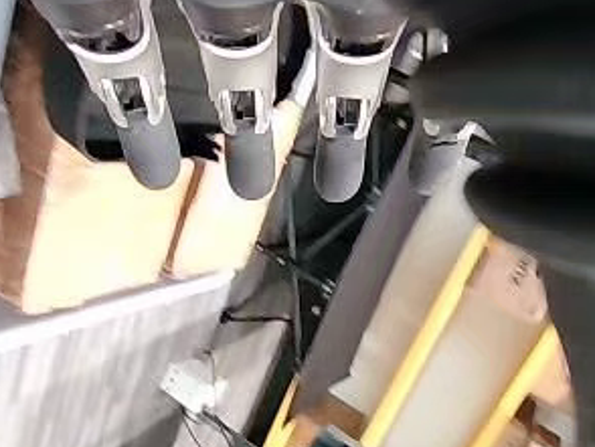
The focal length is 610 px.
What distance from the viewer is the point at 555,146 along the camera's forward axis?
0.066 metres

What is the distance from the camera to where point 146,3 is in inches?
5.07

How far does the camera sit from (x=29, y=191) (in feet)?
1.431

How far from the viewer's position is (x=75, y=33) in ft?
0.420

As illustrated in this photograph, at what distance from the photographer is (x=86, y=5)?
0.115 m

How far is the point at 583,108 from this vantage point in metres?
0.061

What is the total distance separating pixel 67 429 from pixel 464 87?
181.2 centimetres

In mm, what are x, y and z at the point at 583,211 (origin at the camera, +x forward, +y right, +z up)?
(64, 30, 1)

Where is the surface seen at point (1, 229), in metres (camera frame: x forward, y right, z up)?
(0.453, -0.213, -0.006)

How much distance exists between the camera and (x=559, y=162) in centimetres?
6.7

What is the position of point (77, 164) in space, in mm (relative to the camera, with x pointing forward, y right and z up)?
(446, -154, 40)

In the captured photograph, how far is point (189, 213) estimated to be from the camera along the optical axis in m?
0.609

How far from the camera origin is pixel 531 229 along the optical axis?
2.80 inches
